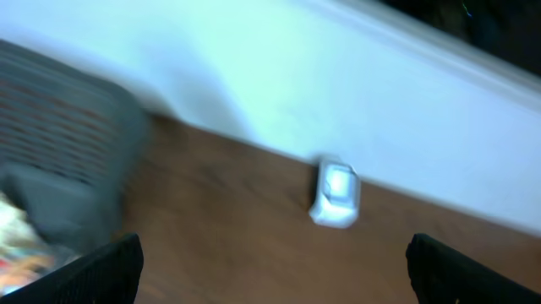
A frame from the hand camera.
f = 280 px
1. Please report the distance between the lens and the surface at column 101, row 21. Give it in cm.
45.4 cm
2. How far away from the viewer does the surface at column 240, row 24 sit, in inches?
17.1 in
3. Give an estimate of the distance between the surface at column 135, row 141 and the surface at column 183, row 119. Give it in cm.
35.5 cm
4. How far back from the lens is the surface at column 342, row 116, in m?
0.563 m
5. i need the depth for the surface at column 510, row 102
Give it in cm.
49.5 cm
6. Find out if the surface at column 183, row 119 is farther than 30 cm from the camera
Yes
